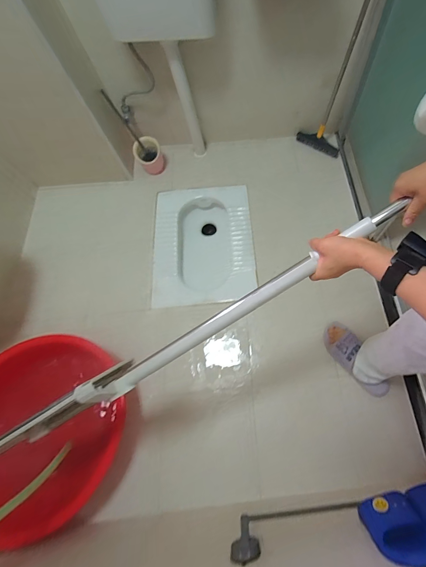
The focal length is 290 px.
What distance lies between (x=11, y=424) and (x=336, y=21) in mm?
1676

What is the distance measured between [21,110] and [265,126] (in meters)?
0.972

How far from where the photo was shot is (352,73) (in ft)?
3.243

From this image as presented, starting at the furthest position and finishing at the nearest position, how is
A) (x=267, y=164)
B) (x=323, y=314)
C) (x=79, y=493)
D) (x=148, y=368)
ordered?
(x=267, y=164)
(x=323, y=314)
(x=79, y=493)
(x=148, y=368)

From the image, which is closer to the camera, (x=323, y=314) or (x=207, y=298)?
(x=323, y=314)

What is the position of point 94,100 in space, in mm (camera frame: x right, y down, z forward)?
(-442, -735, 1145)

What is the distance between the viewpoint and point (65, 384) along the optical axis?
1100 millimetres

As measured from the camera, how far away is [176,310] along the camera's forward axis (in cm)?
119.4

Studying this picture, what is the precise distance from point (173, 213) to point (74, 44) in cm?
68.0

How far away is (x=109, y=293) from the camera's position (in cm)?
123.6

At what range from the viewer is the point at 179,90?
3.675ft

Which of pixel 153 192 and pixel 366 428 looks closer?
pixel 366 428

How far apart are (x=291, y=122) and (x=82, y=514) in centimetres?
165.3

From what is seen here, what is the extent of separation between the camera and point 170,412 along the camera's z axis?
1085 mm

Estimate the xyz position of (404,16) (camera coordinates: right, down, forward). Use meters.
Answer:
(0.696, -0.975, 0.811)

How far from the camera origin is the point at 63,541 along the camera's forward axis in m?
0.938

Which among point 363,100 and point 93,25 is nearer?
point 93,25

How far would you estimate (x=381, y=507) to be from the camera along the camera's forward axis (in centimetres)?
61.6

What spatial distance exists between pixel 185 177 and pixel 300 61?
0.716 metres

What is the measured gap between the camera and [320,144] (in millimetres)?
1293

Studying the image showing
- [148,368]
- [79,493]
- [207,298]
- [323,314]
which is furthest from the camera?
[207,298]

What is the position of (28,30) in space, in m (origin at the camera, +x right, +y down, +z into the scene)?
(-0.532, -0.766, 0.875)

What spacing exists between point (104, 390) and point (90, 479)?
50.7 centimetres
